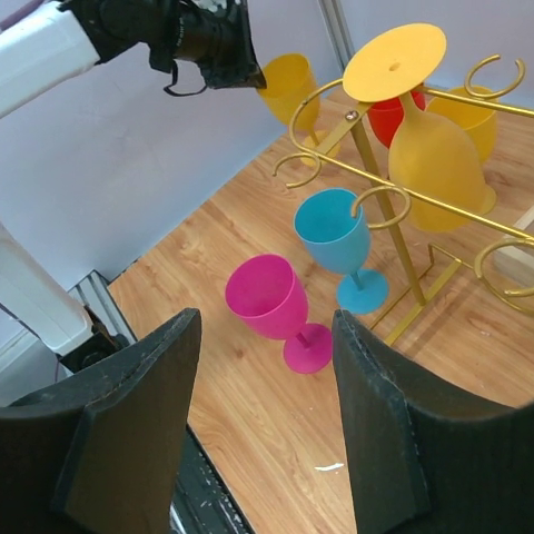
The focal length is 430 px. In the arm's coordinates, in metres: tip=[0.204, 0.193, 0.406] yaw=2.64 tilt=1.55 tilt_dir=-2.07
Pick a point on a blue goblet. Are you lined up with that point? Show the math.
Blue goblet: at (317, 216)
Spot straight below the gripper: (416, 513)
Error right in the picture ≈ -0.044 m
Error up in the picture ≈ 0.305 m
Picture right, in the arm's axes = (cos(yaw), sin(yaw)) = (cos(2.64), sin(2.64)) = (-0.877, 0.481)
Picture up, in the arm's axes = (-sin(yaw), cos(yaw)) = (-0.481, -0.877)
Move = error right * picture right + error up * picture up = -0.044 * (-0.877, 0.481) + 0.305 * (-0.481, -0.877) = (-0.108, -0.289) m
New position = tip + move = (0.204, 0.193) + (-0.108, -0.289) = (0.096, -0.096) m
Length of the move = sqrt((-0.108)^2 + (-0.289)^2) = 0.309 m
Lined up (within 0.02 m)? 0.309 >= 0.02, so no
